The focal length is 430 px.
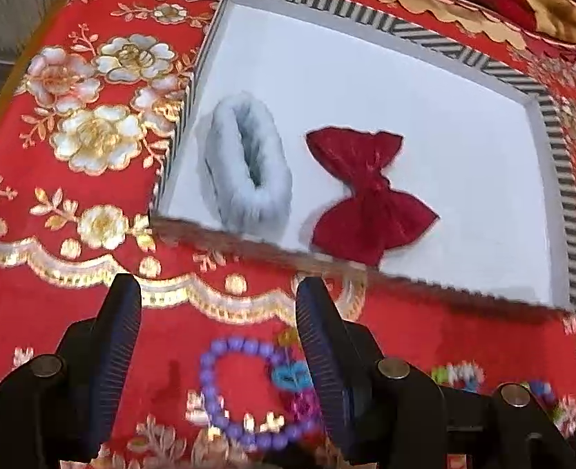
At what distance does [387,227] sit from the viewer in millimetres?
267

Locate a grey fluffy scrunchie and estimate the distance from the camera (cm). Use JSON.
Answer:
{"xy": [246, 165], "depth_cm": 22.8}

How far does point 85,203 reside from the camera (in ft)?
0.800

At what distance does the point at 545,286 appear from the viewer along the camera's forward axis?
12.35 inches

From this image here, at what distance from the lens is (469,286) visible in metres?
0.293

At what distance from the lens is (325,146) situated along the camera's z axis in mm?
286

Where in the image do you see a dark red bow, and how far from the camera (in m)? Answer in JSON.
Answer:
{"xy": [367, 194], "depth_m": 0.273}

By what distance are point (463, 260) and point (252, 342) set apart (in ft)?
0.548

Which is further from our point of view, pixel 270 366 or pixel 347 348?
pixel 270 366

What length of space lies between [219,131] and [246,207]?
5.0 cm

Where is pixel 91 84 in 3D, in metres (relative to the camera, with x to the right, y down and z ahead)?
(-0.141, -0.108, 0.272)

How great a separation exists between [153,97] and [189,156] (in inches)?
2.24

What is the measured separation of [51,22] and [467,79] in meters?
0.379

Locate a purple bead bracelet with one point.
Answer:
(228, 392)

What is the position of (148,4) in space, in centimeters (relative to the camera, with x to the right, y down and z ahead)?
(-11.6, -19.8, 31.5)

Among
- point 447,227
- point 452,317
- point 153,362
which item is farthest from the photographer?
point 447,227

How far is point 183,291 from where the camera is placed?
0.798ft

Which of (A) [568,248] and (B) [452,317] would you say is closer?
(B) [452,317]

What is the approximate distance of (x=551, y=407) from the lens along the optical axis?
0.277 metres

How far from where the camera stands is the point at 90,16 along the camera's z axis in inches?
11.26

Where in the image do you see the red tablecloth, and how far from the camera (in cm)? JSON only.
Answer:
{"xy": [56, 260], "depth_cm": 22.7}
